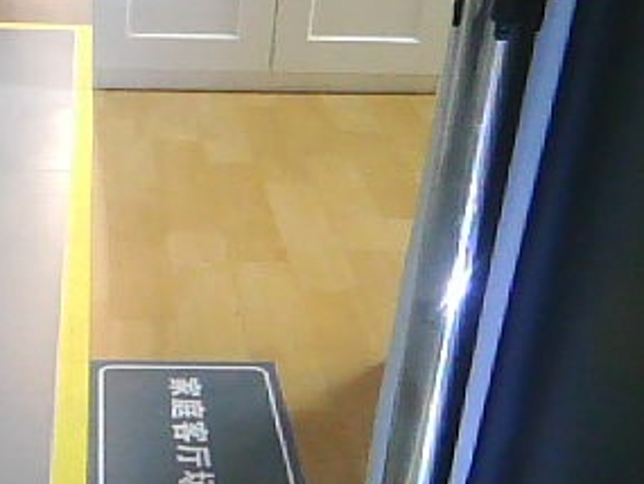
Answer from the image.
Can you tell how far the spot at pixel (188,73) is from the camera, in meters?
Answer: 2.99
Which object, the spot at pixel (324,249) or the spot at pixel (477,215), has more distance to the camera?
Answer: spot at pixel (324,249)
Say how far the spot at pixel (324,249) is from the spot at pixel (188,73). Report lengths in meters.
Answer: 0.96
